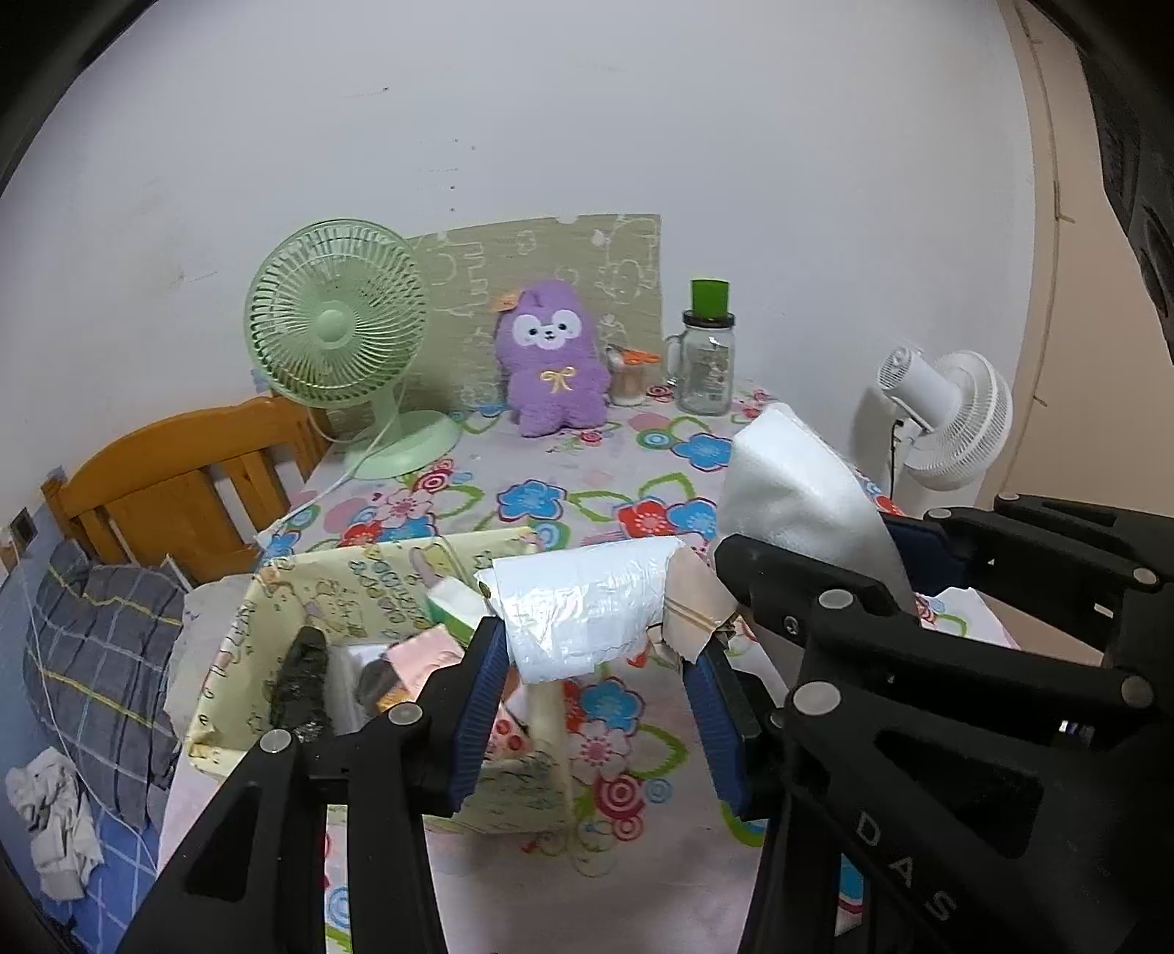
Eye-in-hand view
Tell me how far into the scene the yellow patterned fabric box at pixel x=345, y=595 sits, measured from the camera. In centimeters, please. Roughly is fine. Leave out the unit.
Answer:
27
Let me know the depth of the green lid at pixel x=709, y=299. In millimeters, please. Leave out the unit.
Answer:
529
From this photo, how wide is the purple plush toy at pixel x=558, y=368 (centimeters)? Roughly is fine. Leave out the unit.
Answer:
12
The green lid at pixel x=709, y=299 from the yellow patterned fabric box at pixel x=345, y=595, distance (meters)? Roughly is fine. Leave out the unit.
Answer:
0.53
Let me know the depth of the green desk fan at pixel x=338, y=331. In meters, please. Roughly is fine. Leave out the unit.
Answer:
0.38
